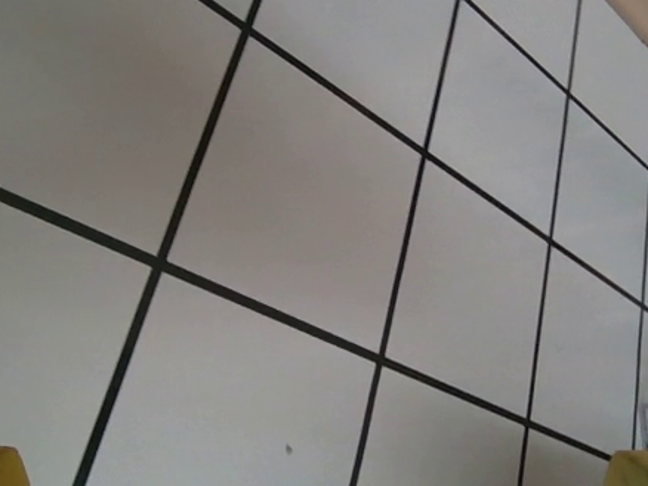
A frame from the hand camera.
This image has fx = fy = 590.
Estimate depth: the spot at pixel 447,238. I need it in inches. 10.9
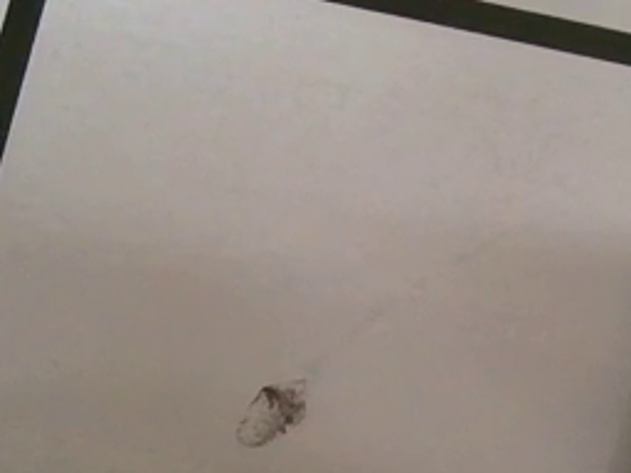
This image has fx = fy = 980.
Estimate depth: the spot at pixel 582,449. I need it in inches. 3.9
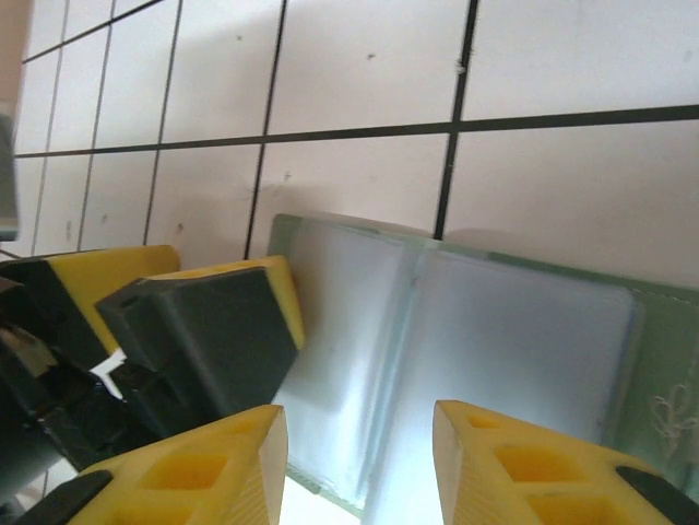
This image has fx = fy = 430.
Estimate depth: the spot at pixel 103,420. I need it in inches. 5.0
